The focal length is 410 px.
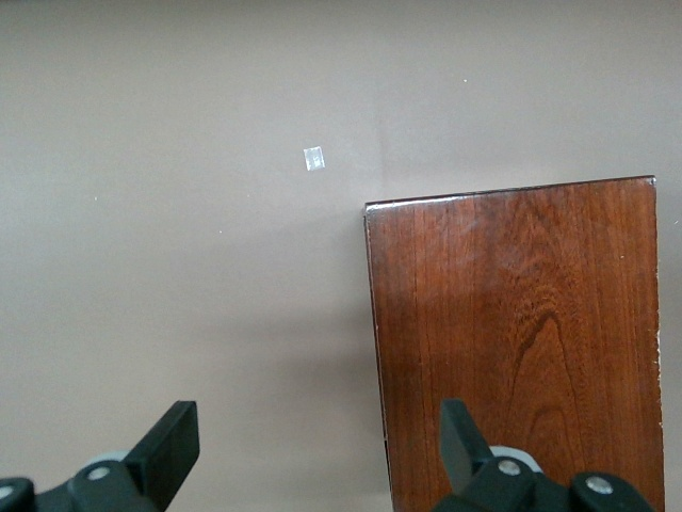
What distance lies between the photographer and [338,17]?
555mm

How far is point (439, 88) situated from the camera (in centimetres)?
56.1

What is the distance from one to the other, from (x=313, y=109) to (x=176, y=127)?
0.635 ft

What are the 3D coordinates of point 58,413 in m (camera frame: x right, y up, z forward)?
(-0.430, -0.229, 0.615)

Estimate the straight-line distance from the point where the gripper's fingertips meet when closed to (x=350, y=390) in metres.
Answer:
0.455

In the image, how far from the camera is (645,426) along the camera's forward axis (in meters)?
0.382

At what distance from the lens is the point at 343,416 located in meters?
0.605

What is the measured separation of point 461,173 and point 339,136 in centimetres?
17.7

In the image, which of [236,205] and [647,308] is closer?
[647,308]

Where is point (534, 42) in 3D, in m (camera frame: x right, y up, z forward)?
(0.257, 0.295, 0.553)

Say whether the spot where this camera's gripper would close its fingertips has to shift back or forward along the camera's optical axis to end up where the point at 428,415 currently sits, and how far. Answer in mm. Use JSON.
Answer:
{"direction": "forward", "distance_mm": 221}

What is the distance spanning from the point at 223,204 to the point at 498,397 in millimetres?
425

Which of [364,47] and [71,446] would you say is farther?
[71,446]

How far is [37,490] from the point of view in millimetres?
625

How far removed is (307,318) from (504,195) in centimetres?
33.1

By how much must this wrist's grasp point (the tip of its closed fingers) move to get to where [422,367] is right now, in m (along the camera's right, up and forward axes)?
(0.083, -0.036, 0.217)

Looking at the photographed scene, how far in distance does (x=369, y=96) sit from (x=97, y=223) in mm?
425

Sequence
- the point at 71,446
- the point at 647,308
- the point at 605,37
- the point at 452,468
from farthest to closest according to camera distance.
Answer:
the point at 71,446 > the point at 605,37 > the point at 647,308 > the point at 452,468

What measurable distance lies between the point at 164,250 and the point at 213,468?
334mm

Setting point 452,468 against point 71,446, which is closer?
point 452,468

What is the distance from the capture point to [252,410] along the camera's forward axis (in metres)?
0.607

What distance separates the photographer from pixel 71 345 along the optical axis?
60.5cm

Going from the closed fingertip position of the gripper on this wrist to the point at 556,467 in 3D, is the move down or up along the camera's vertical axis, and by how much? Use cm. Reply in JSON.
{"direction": "down", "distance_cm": 13.4}

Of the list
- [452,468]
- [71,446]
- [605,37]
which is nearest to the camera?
[452,468]

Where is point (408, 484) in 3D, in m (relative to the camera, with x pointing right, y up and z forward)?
(0.061, -0.214, 0.392)

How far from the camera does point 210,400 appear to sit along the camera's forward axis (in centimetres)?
60.7

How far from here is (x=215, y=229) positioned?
1.919 ft
